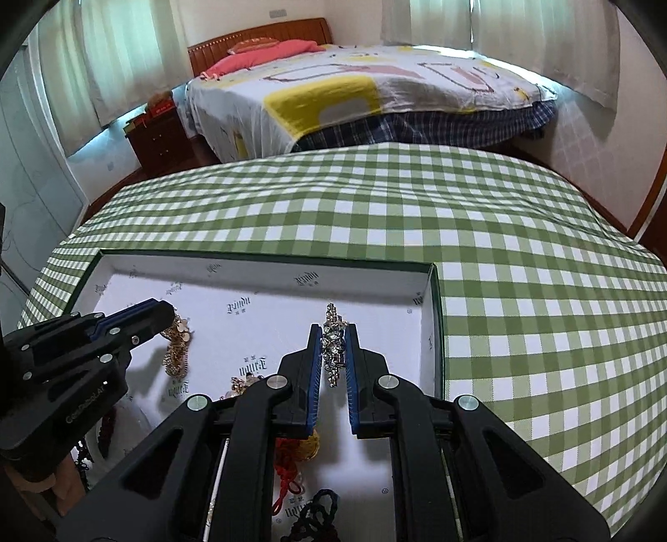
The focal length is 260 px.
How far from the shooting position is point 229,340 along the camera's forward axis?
157 millimetres

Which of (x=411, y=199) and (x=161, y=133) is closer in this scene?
(x=411, y=199)

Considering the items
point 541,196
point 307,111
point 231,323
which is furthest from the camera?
point 307,111

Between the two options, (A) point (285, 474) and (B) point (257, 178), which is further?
(B) point (257, 178)

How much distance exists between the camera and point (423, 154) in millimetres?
304

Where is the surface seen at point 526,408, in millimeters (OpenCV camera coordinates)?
(115, 83, 104)

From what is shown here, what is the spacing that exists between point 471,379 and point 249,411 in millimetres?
124

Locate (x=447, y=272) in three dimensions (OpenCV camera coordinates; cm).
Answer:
(8.2, 0.2, 17.2)

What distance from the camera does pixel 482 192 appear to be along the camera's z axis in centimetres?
25.4

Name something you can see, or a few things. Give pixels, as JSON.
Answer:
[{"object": "black cord", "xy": [317, 513]}]

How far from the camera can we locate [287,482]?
93 millimetres

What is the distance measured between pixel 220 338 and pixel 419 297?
0.134m

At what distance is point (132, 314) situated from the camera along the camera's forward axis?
0.378ft

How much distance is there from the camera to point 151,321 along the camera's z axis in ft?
0.402

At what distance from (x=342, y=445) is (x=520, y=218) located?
0.757 ft

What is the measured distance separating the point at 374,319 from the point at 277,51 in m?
2.101

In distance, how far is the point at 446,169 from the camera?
0.937 ft

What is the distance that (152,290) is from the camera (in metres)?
0.193
